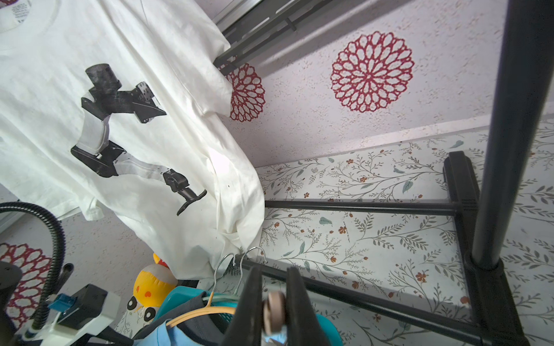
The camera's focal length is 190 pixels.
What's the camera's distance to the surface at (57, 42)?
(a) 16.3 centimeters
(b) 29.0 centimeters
b
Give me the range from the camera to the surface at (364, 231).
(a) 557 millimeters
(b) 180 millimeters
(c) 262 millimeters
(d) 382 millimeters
d
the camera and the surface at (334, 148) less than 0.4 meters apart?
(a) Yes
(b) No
b
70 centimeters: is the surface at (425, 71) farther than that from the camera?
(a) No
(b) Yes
a
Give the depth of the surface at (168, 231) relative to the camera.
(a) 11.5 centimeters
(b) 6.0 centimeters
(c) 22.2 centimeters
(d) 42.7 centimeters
d
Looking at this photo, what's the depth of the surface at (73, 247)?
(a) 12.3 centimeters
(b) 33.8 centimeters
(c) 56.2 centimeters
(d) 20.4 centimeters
c
